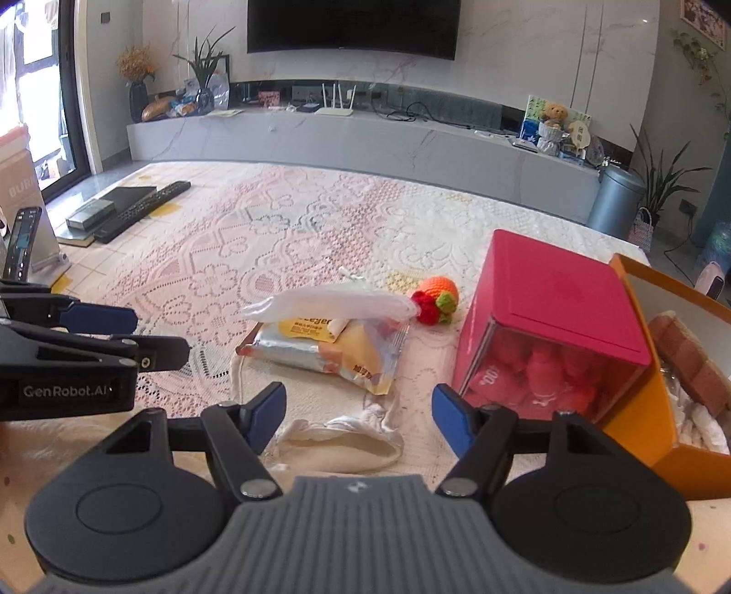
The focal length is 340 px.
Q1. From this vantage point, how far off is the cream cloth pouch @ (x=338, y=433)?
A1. ~8.9 inches.

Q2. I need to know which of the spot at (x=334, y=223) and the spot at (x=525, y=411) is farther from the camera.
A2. The spot at (x=334, y=223).

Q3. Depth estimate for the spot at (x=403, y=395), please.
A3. ~10.8 inches.

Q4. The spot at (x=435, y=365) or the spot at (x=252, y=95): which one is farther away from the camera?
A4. The spot at (x=252, y=95).

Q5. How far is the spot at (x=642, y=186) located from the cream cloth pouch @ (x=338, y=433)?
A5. ~70.4 inches.

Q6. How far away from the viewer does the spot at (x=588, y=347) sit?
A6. ~6.5 inches.

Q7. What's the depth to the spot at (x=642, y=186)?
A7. ~45.4 inches.

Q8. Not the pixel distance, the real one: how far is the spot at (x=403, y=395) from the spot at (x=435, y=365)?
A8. ~1.7 inches.

